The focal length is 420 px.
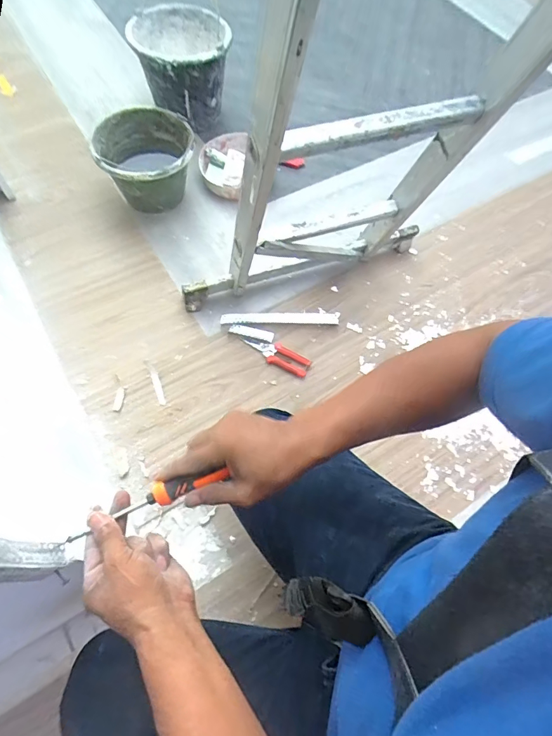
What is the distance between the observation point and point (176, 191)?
1.06m

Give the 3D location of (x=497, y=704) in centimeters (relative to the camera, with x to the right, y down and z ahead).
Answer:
(10.1, 15.3, 19.2)

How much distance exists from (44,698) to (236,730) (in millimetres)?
535

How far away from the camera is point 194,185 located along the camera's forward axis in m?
1.11

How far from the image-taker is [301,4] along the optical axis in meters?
0.34

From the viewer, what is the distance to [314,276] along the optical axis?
1.04 m

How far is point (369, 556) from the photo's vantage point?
0.51m

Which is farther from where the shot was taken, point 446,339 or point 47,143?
point 47,143

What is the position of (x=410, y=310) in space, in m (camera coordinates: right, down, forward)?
(0.329, -0.140, 1.034)

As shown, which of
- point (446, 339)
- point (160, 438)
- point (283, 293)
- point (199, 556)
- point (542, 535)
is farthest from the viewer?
point (283, 293)

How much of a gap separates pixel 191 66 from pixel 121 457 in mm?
949

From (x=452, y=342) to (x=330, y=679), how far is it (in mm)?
364

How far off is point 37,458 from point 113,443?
0.452ft

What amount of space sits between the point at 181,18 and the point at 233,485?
1359mm

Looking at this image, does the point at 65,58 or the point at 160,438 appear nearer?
the point at 160,438

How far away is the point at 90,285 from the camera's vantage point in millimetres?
1044

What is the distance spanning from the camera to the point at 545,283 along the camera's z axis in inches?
42.65

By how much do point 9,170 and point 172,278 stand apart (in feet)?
1.70

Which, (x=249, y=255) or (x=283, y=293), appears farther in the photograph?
(x=283, y=293)

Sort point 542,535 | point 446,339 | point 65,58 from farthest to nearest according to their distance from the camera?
point 65,58, point 446,339, point 542,535

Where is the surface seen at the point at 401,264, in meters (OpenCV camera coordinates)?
(0.324, -0.267, 1.088)

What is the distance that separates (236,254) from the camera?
0.84 metres

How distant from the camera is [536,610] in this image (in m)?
0.21
